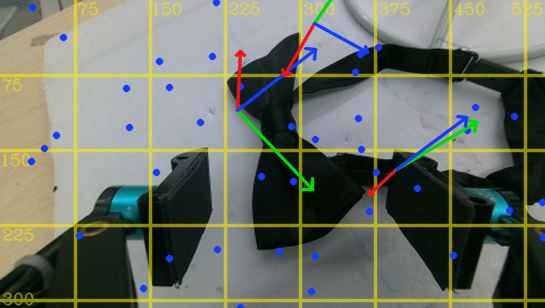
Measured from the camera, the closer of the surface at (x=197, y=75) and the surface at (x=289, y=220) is the surface at (x=289, y=220).
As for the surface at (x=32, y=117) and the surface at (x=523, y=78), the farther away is the surface at (x=32, y=117).
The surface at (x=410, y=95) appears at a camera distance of 0.14 m.
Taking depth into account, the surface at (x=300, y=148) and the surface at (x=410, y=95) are 0.07 m apart.
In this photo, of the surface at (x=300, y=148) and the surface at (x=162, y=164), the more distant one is the surface at (x=162, y=164).
